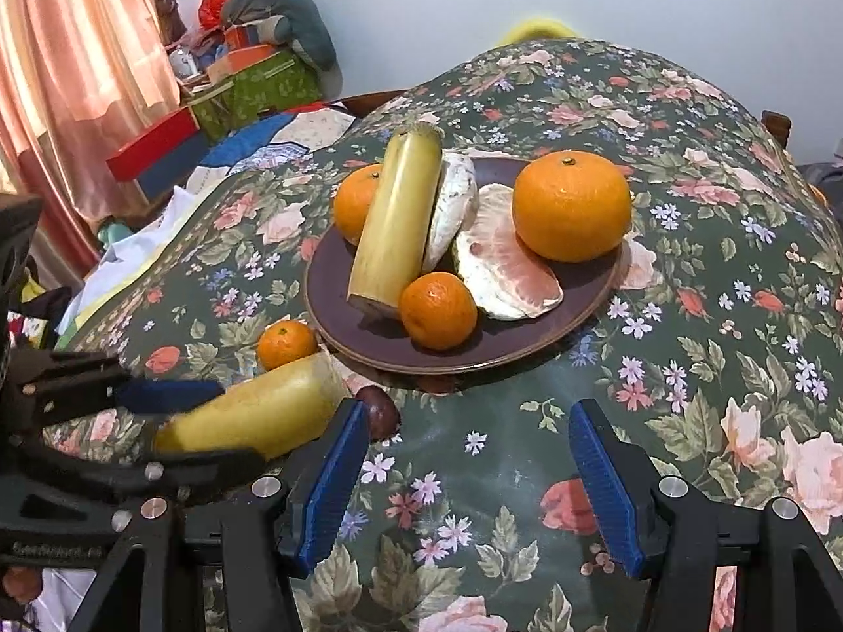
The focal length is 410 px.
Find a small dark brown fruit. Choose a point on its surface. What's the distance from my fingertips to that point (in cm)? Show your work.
Where the fingertips would meet: pixel (469, 421), depth ≈ 12.9 cm
Small dark brown fruit: pixel (385, 417), depth ≈ 17.6 cm
Ahead = object depth − fingertip depth = 17.6 − 12.9 = 4.7 cm
Right of the fingertips ≈ -3.7 cm
Down from the fingertips ≈ 1.2 cm
Total distance = √(ahead² + right² + down²) = √(4.7² + (-3.7)² + 1.2²) = 6.1 cm
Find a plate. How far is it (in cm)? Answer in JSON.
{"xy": [378, 343], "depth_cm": 20.9}
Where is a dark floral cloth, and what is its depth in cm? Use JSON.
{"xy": [469, 591], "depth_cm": 12.2}
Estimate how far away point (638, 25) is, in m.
1.030
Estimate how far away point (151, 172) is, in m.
0.818
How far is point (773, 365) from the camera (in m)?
0.176
